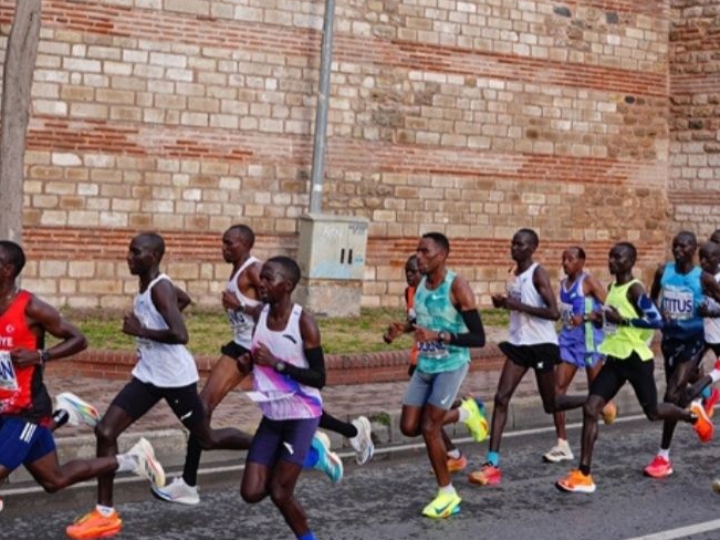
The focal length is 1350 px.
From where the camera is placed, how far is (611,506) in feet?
29.5

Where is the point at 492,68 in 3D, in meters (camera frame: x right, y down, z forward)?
(2.08, -3.18, 21.15)

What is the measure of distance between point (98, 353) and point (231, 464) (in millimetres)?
3650

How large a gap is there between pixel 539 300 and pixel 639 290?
0.94 metres

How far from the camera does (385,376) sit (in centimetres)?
1446

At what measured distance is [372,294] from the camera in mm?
20080

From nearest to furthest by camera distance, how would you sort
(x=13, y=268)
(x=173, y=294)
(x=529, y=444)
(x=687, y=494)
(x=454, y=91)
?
1. (x=13, y=268)
2. (x=173, y=294)
3. (x=687, y=494)
4. (x=529, y=444)
5. (x=454, y=91)

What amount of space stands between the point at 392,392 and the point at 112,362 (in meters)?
2.79

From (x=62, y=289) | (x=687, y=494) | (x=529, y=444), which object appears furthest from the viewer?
(x=62, y=289)

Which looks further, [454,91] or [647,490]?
[454,91]

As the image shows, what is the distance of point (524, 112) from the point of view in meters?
21.6

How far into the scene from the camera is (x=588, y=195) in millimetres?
22528

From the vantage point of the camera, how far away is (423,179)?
20.3 metres

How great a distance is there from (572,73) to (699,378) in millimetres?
11532

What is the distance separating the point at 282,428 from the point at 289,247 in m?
12.0

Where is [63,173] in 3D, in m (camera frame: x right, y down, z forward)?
(-3.76, -1.22, 16.80)

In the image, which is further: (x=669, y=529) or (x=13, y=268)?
(x=669, y=529)

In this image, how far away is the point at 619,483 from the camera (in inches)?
386

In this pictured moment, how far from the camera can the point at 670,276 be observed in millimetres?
10866

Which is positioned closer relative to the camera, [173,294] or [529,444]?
[173,294]

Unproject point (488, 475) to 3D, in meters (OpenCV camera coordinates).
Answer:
(0.87, 1.40, 9.50)

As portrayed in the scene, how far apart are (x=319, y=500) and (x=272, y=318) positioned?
7.12ft

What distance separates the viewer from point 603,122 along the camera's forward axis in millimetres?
22705
